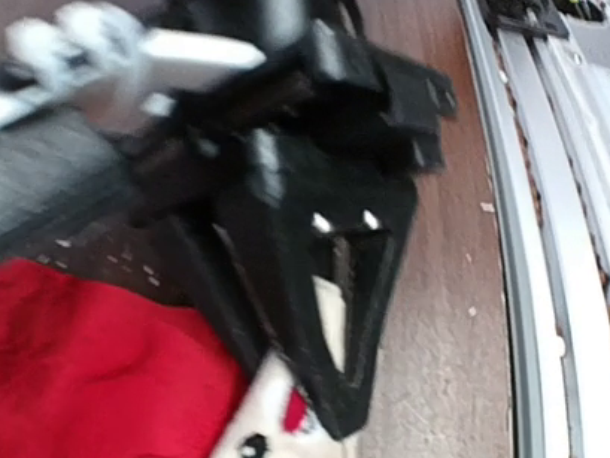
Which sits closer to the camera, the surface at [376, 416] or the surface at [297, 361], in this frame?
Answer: The surface at [297, 361].
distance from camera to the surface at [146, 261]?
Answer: 19.2 cm.
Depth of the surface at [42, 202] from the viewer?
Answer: 8.3 cm.
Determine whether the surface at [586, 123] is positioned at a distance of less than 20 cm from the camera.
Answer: No.
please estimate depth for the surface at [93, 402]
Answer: 14.4 cm.
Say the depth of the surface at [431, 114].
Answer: 12.9 cm.
